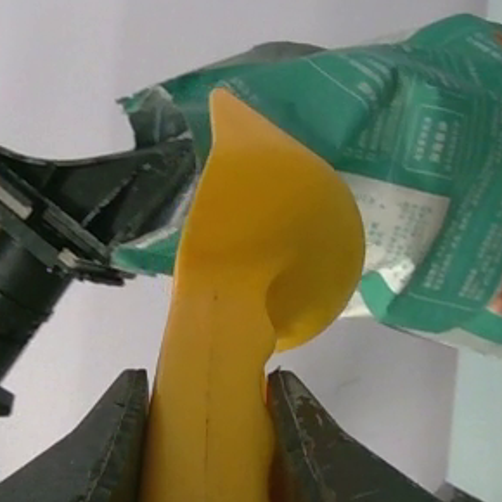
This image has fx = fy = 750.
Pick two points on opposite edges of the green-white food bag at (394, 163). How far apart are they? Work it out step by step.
Real size ≈ 16.9 cm
Endpoints: (350, 314), (437, 23)
Size in pixels = sqrt((437 - 350)^2 + (314 - 23)^2) = 304 px
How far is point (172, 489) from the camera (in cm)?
10.5
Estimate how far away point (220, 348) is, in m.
0.131
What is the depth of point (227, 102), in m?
0.205
